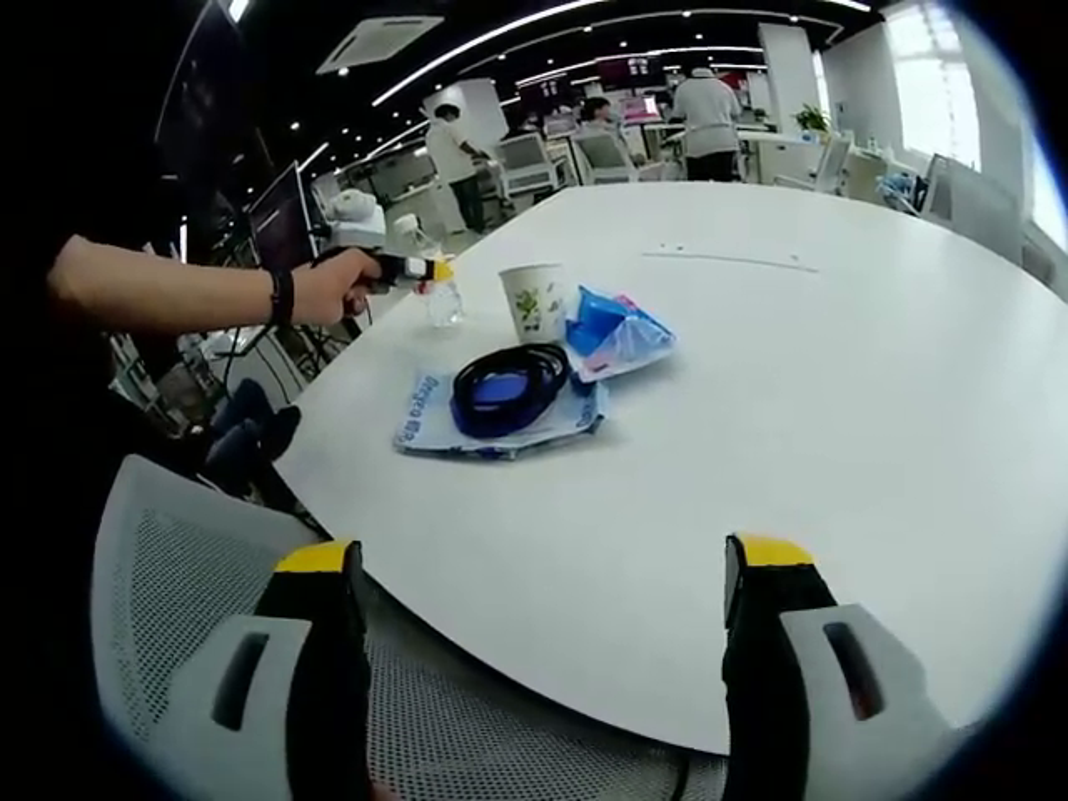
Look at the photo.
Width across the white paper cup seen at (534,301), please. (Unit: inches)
Just about 2 in.
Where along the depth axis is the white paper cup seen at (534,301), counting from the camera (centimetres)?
Close to 34 cm.
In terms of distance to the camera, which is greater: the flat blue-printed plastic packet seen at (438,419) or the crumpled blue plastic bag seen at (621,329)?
It's the flat blue-printed plastic packet.
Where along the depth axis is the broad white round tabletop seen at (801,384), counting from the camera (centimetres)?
Maybe 26 cm.
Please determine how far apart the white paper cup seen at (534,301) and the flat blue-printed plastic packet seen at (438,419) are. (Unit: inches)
Around 6 in, point to point.
